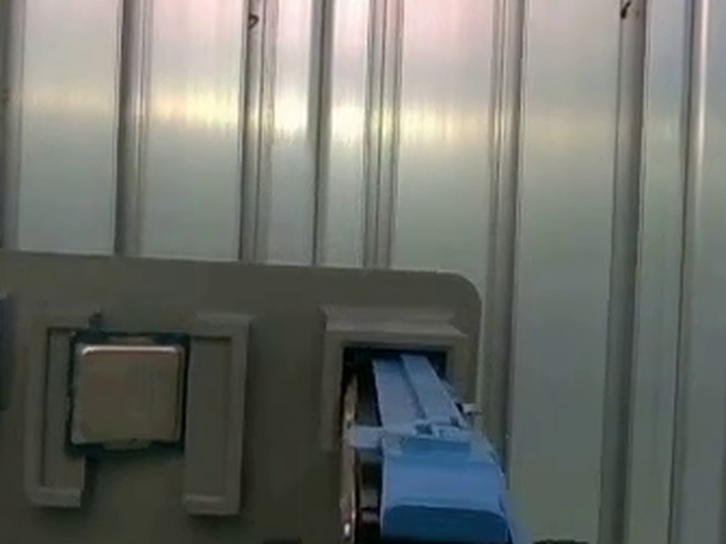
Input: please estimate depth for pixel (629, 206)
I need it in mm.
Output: 278 millimeters
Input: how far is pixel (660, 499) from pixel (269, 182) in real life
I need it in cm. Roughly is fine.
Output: 16 centimeters
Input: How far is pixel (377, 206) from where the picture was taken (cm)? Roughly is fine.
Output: 28 centimeters
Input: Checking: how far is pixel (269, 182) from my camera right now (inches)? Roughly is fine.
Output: 11 inches
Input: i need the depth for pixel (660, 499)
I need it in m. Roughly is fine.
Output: 0.28 meters
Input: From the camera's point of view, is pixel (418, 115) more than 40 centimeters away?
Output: no
